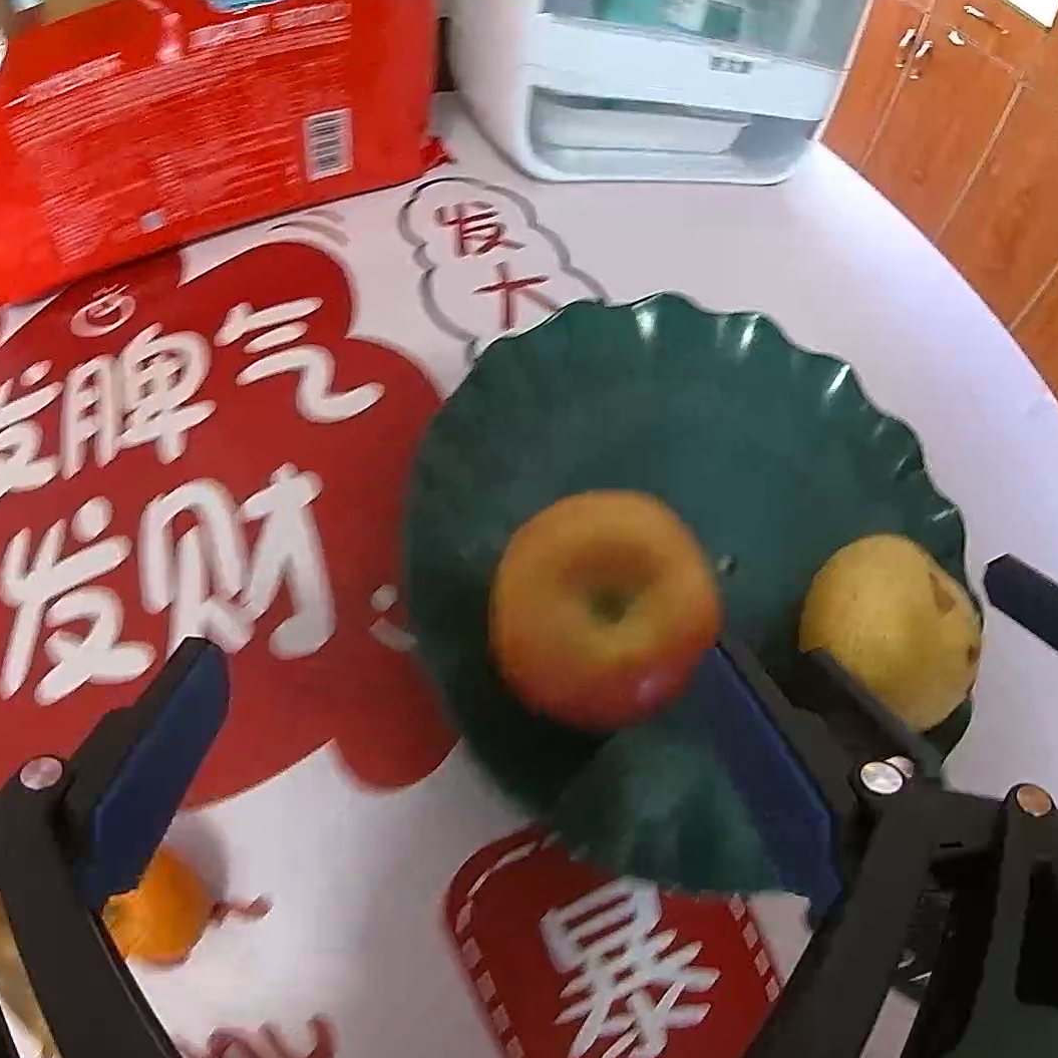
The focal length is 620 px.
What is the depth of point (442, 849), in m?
0.166
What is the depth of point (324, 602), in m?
0.207
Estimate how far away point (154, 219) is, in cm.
27.4
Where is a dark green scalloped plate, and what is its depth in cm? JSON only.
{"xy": [756, 434], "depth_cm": 24.4}
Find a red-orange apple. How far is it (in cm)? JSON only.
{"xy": [606, 602], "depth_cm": 15.4}
